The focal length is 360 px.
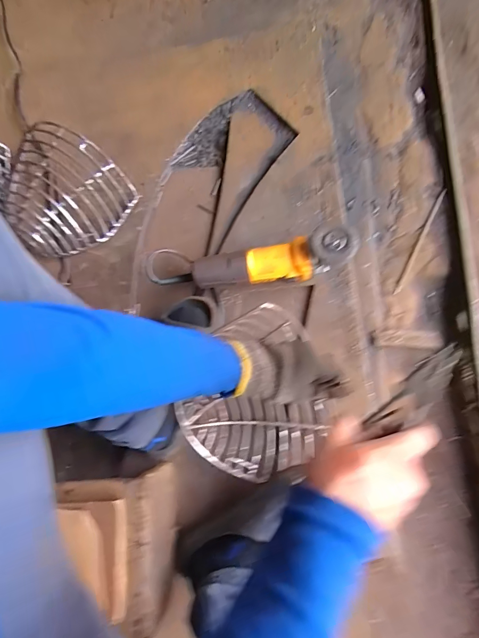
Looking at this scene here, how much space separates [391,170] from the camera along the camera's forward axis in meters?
0.694

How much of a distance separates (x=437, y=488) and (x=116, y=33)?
111.0cm

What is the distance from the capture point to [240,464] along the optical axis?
1.898 ft

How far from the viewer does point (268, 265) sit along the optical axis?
594mm

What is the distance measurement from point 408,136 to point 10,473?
0.830m

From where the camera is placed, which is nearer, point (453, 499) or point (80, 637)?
point (80, 637)

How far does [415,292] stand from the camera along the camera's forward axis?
2.121 feet

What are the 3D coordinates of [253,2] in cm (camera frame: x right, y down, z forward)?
(3.2, -72.0, 81.2)

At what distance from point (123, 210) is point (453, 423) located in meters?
0.715

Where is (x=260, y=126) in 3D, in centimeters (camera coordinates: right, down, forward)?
(4.2, -38.4, 71.1)

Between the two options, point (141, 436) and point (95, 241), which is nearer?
point (141, 436)

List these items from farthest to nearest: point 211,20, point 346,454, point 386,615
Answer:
1. point 211,20
2. point 386,615
3. point 346,454

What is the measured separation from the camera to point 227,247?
2.217ft

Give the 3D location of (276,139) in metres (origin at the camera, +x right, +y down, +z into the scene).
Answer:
(0.073, -0.353, 0.702)

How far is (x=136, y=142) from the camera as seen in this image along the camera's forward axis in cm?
73.2

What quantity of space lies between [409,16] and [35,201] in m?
0.848

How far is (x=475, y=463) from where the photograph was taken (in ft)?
1.928

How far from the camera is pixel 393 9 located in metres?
0.759

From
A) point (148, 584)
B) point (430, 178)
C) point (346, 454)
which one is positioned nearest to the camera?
point (346, 454)

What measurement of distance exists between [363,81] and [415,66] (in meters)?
0.112

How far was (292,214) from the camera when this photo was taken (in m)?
0.670

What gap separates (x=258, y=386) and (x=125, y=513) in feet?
0.807

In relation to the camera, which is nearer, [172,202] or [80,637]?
[80,637]
